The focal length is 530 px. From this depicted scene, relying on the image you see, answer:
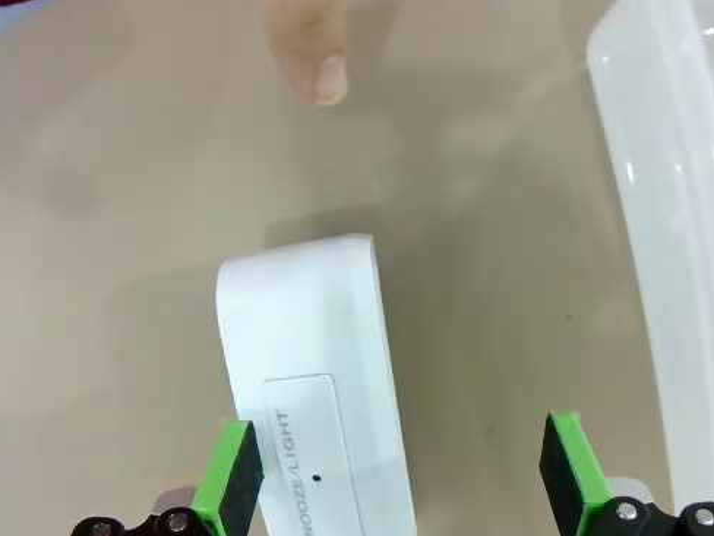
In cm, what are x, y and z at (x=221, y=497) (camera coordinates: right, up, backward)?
(-3.0, -4.9, -10.6)

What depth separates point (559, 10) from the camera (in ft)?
0.685

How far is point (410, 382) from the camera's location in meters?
0.225

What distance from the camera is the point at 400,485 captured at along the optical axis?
15.5 cm

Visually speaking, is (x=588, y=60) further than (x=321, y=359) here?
Yes

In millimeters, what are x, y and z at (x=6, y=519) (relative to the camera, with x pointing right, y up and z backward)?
(-204, -140, -235)

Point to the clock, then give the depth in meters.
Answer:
(318,415), 0.152 meters

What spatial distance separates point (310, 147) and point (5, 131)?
6.03 inches

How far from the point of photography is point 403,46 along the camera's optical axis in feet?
0.693

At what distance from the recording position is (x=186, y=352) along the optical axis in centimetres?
22.4

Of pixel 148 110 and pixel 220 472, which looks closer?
pixel 220 472

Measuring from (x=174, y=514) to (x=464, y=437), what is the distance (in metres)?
0.158

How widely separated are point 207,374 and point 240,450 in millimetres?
102

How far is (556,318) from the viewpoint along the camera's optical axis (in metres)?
0.222

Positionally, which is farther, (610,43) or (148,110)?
(148,110)

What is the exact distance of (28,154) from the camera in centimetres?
21.5

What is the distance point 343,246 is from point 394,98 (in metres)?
0.087

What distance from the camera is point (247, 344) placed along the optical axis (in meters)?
0.152
